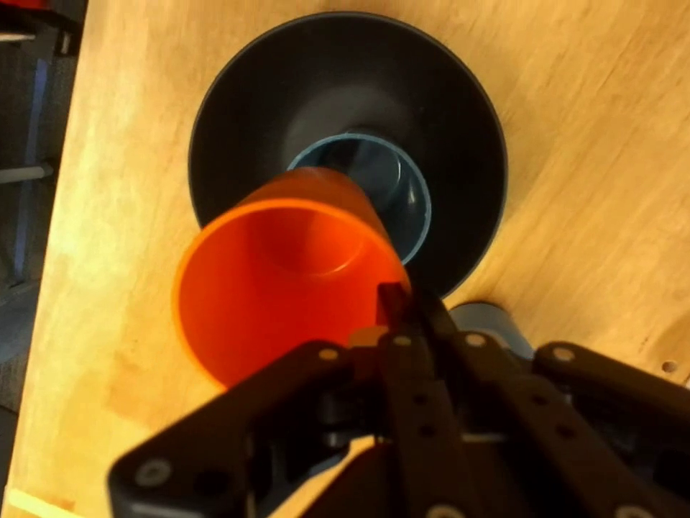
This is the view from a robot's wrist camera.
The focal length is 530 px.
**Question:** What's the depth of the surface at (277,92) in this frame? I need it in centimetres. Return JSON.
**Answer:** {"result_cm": 31.1}

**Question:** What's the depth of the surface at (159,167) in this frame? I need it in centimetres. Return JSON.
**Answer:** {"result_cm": 36.0}

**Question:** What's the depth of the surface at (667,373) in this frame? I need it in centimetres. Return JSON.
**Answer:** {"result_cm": 37.9}

